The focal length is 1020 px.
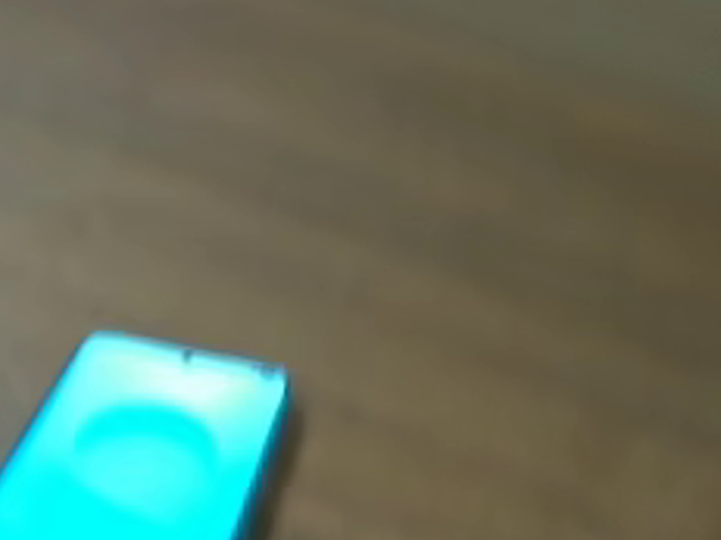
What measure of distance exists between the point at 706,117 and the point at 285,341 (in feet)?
1.076

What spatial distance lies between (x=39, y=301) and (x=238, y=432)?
0.097 meters

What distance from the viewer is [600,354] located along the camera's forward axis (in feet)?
1.210

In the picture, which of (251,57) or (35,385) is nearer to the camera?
(35,385)

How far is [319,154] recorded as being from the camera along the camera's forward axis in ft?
1.516

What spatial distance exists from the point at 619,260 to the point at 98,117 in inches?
9.36

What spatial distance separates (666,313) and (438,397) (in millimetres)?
118

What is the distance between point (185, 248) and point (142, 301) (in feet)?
0.127

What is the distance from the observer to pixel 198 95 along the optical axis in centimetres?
49.5

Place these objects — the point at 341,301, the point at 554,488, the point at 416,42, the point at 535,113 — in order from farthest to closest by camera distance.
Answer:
1. the point at 416,42
2. the point at 535,113
3. the point at 341,301
4. the point at 554,488

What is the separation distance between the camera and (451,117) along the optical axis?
518 millimetres

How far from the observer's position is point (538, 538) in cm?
28.9

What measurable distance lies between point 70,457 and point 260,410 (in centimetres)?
5.7

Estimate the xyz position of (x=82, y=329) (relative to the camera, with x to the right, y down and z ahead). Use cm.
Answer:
(-9.2, 2.0, 33.6)

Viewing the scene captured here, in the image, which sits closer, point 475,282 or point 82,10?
point 475,282

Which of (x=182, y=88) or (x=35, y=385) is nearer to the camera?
(x=35, y=385)

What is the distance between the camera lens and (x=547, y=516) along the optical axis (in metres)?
0.297

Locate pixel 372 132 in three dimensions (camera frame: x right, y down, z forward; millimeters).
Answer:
(6, -64, 488)

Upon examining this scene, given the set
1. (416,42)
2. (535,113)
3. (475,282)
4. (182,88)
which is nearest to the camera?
(475,282)

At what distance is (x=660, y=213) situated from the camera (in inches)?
18.36

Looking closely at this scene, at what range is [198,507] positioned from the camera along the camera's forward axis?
0.877 ft

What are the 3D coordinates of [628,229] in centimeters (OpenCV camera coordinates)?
(11.9, -1.7, 45.1)

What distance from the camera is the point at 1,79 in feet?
1.560
